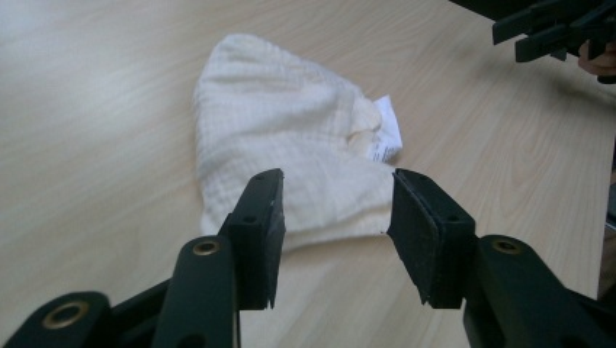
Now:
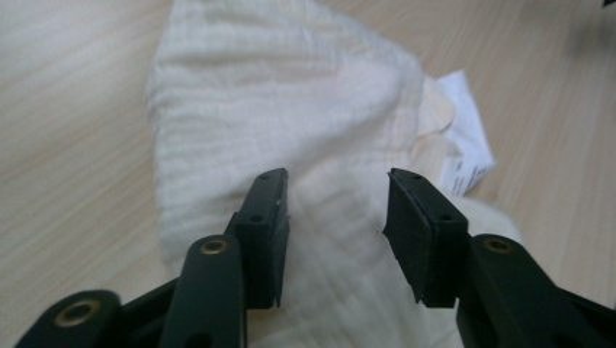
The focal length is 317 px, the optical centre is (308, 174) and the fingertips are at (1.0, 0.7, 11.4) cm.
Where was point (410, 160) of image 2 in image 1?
[348, 145]
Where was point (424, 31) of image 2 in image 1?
[374, 73]
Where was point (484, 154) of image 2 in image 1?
[400, 143]
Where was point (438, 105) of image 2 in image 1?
[371, 114]
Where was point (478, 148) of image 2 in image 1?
[395, 140]
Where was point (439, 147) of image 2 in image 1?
[368, 137]
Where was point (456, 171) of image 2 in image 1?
[375, 150]
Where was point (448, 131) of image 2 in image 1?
[378, 131]
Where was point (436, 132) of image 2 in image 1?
[368, 130]
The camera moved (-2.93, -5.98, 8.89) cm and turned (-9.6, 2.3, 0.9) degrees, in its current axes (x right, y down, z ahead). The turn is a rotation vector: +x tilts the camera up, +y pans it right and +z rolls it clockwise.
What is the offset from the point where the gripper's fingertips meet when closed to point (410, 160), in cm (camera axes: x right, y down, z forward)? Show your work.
In image 1: (348, 145)
Lens distortion: small
With the camera's turn undone = (348, 145) rotated by (9.6, -2.3, -0.9) degrees = (335, 90)
Disparity in x = 335 - 410 = -75 px
Pixels from centre = 335 - 308 = 27 px
Depth = (focal length * move right - pixels from centre * move ahead) / disparity = (317 * (-2.93) - 27 * 8.89) / (-75) = (-928.81 - 240.03) / (-75) = -1168.84 / (-75) = 15.6 cm
Right of the camera = (x - centre x) * depth / focal length = (410 - 308) * 15.6 / 317 = 5.0 cm
Down from the camera = (y - centre y) * depth / focal length = (160 - 174) * 15.6 / 317 = -0.7 cm
Offset = (right, down, depth) - fingertips = (5.0, -0.7, 15.6) - (1.0, 0.7, 11.4) = (4.0, -1.4, 4.2) cm
Between the fingers? no
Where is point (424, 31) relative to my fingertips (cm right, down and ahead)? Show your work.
In image 1: (374, 73)
Lens distortion: small
With the camera's turn undone = (374, 73) rotated by (9.6, -2.3, -0.9) degrees = (363, 11)
Disparity in x = 363 - 424 = -61 px
Pixels from centre = 363 - 308 = 55 px
Depth = (focal length * move right - pixels from centre * move ahead) / disparity = (317 * (-2.93) - 55 * 8.89) / (-61) = (-928.81 - 488.95) / (-61) = -1417.76 / (-61) = 23.2 cm
Right of the camera ≈ 8.7 cm
Down from the camera ≈ -10.7 cm
Offset = (right, down, depth) - fingertips = (8.7, -10.7, 23.2) - (1.0, 0.7, 11.4) = (7.7, -11.4, 11.8) cm
Between the fingers? no
